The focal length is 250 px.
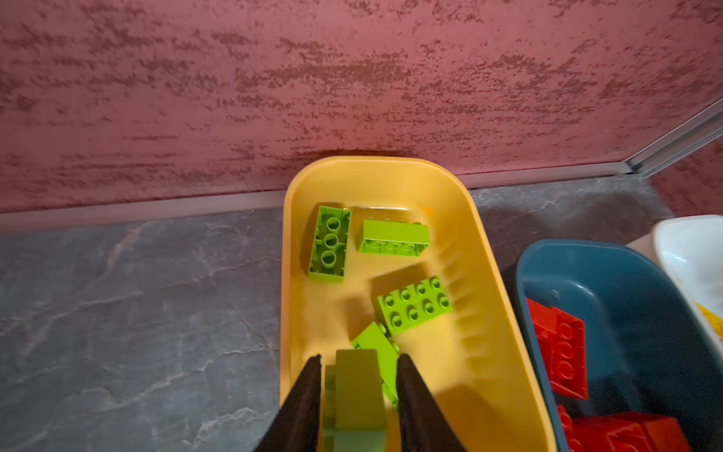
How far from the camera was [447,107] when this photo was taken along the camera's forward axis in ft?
0.786

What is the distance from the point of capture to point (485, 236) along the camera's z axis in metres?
0.212

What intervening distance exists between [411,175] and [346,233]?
8.2 centimetres

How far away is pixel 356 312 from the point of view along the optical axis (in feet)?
0.751

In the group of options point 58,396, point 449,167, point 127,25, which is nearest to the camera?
point 127,25

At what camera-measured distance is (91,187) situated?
0.233 metres

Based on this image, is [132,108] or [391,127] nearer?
[132,108]

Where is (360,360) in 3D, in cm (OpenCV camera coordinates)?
(0.1, 4.3, 8.6)

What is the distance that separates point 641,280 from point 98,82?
45.6 centimetres

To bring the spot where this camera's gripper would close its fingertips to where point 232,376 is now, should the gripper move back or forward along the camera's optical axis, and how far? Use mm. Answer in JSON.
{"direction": "forward", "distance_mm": 102}

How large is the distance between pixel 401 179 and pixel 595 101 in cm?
23.9

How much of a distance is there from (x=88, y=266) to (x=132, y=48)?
172 millimetres

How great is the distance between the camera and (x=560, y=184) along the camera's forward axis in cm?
35.3

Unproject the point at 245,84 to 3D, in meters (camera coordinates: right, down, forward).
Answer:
(-0.080, -0.092, 0.180)

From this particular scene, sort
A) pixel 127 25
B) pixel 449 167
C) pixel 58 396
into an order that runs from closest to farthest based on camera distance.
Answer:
1. pixel 127 25
2. pixel 58 396
3. pixel 449 167

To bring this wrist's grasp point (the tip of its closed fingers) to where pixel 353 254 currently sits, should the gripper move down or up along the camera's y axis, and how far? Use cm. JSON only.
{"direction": "up", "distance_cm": 2.3}

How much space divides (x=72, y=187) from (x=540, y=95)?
0.448 m

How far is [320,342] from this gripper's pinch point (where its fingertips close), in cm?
13.0

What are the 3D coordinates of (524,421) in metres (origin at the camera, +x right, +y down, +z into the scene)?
(0.112, 0.124, 0.171)

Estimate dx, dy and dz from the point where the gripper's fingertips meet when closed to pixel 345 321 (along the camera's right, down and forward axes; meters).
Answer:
(-0.011, 0.029, 0.129)

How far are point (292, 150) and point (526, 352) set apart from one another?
0.245 m

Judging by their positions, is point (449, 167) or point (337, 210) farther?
point (449, 167)

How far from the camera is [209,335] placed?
0.206 metres

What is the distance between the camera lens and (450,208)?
246mm

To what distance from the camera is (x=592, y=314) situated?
27.0 cm

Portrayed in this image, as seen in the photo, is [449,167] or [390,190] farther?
[449,167]

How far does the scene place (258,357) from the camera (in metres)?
0.204
